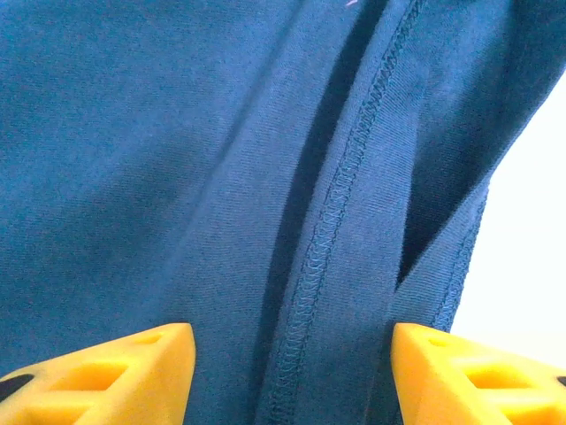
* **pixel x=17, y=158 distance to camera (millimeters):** 106
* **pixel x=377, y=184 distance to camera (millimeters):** 93
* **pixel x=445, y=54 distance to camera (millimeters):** 102
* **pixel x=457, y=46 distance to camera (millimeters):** 103
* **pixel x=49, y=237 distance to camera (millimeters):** 104
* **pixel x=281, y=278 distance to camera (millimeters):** 101
